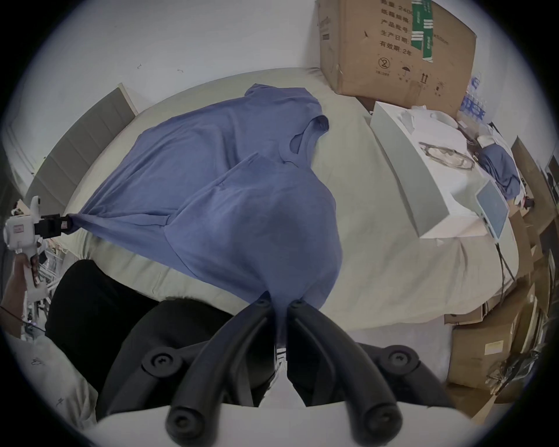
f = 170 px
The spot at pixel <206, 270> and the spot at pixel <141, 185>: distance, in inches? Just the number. 10.6
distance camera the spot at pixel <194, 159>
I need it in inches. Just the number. 10.8
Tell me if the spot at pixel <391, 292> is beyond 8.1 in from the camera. No
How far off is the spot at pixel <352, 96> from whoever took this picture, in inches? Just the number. 15.9
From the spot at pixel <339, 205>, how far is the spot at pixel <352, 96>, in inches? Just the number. 18.5
